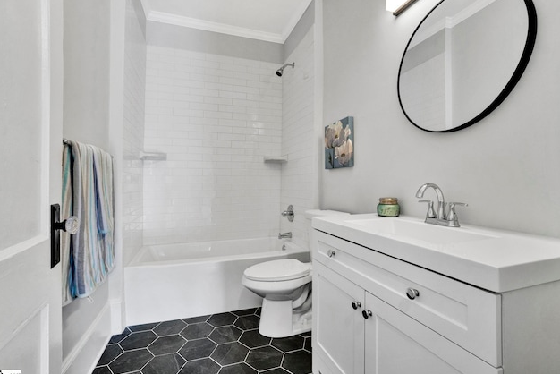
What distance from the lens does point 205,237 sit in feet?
9.83

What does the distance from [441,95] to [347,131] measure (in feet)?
2.51

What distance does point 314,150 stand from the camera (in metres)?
2.42

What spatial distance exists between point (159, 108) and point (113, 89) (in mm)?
887

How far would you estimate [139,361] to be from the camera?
161 centimetres

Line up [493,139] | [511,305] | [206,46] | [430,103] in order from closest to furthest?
[511,305]
[493,139]
[430,103]
[206,46]

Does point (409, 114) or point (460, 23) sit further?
point (409, 114)

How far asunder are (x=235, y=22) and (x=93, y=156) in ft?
7.44

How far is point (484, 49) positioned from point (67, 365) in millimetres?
2367

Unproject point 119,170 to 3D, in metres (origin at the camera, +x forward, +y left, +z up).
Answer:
(1.98, 1.21, 0.12)

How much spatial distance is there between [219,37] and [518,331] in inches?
134

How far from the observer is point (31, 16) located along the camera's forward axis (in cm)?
64

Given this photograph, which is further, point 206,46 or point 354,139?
point 206,46

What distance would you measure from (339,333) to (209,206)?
216cm

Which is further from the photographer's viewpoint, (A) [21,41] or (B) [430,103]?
(B) [430,103]

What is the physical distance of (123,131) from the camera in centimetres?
202

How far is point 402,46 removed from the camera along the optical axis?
1.52 metres

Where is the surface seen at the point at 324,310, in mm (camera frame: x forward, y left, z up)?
(1350, -229, -635)

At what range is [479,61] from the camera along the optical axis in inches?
43.1

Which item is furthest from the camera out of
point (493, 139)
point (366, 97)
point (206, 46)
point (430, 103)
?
point (206, 46)

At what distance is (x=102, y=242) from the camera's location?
1583mm

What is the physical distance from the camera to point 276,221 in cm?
326

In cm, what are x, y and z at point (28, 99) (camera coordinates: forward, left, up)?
(64, 61, 21)
